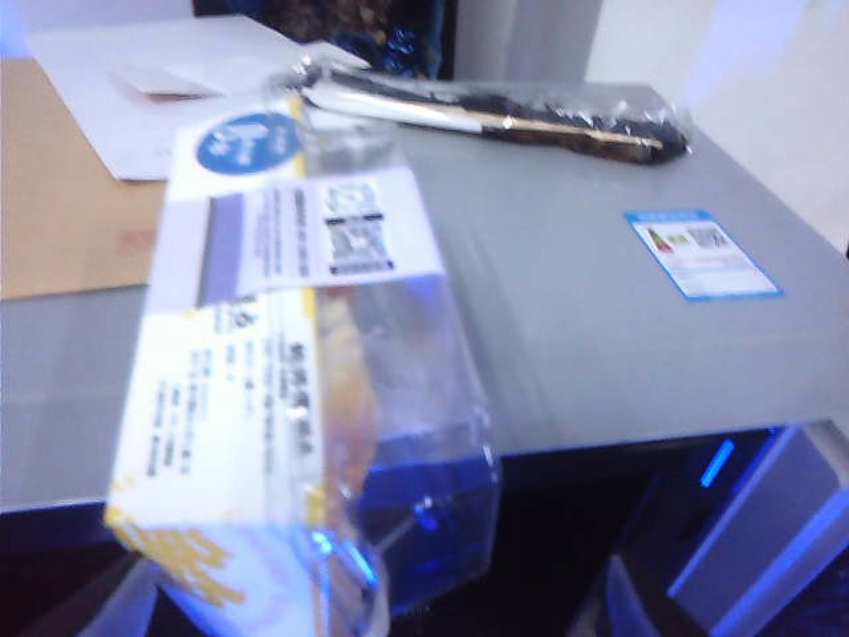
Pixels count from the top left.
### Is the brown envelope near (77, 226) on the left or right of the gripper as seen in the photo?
left

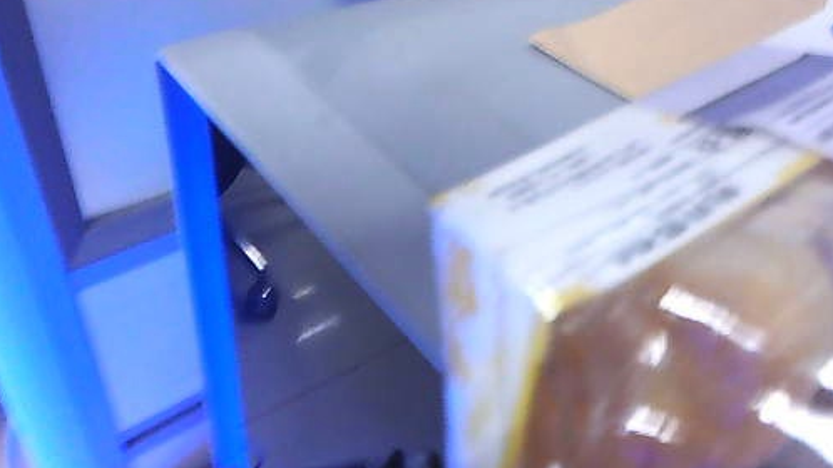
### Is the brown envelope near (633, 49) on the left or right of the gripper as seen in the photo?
right

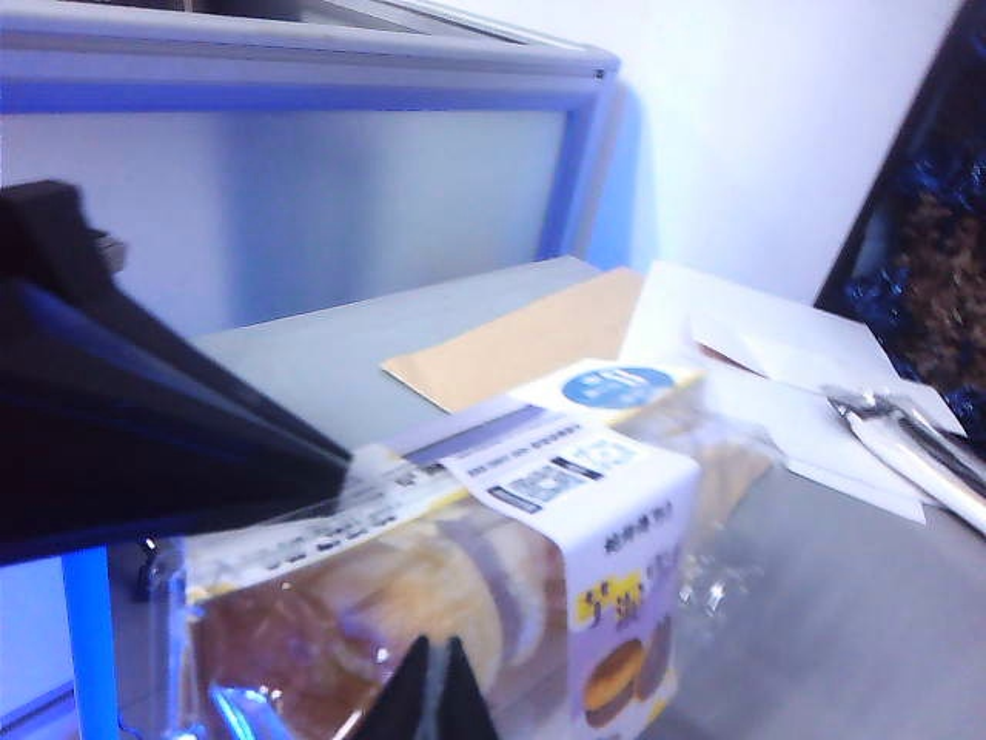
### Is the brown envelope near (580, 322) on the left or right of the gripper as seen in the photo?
right

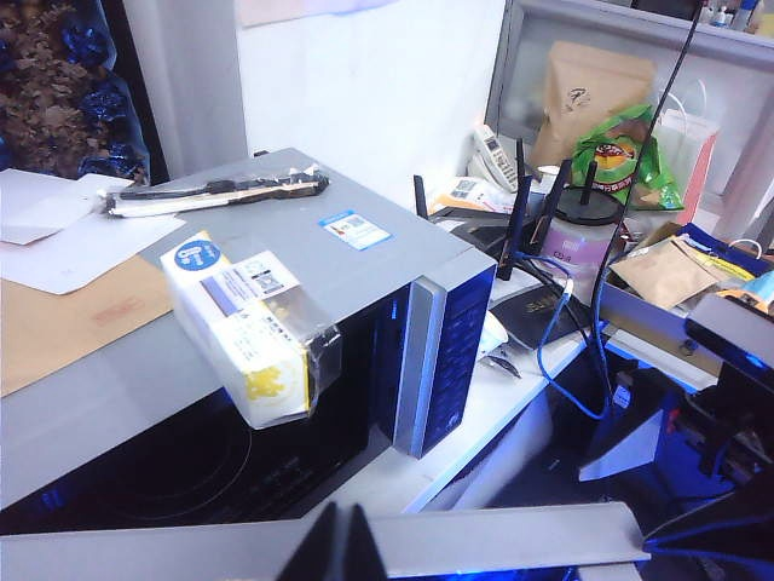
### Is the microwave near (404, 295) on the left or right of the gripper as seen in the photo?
right

